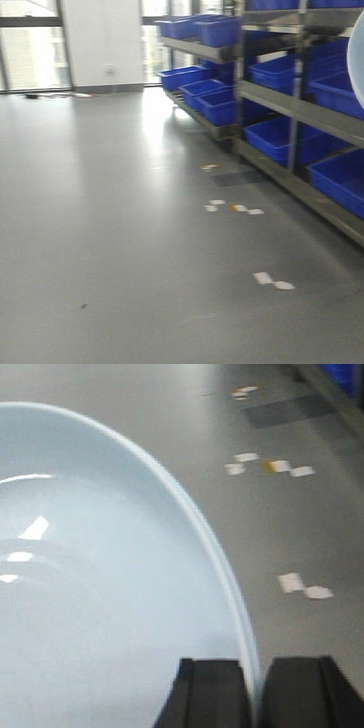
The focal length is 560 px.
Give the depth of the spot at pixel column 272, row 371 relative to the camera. 252.1 cm.
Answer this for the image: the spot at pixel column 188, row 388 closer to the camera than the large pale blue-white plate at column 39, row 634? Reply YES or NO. NO.
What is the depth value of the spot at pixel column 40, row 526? 19.0 cm.
